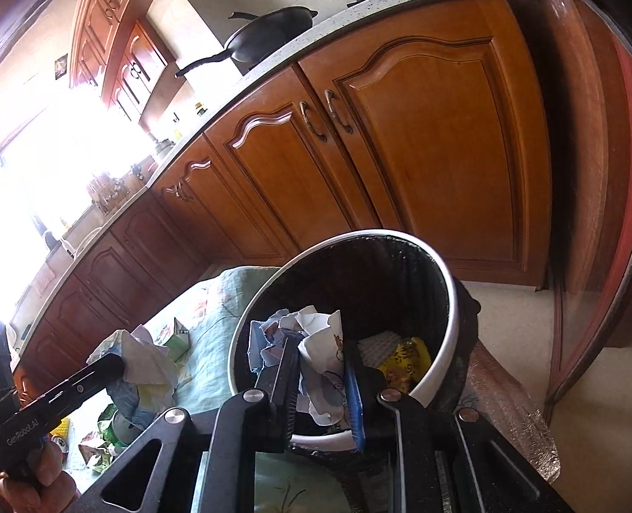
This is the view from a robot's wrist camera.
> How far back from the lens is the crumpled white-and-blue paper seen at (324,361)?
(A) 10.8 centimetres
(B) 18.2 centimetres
A
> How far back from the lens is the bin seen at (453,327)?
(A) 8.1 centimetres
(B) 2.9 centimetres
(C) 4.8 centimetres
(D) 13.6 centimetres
D
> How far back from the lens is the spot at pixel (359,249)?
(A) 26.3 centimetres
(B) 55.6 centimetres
A
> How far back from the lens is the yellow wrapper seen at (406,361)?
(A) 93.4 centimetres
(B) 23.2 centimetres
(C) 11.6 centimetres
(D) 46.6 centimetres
B
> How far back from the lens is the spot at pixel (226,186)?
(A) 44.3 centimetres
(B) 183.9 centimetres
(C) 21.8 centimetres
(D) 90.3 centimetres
D
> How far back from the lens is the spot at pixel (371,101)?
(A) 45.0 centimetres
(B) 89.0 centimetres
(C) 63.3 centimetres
A
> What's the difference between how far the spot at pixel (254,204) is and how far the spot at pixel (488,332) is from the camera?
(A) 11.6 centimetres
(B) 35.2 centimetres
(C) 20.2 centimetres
B
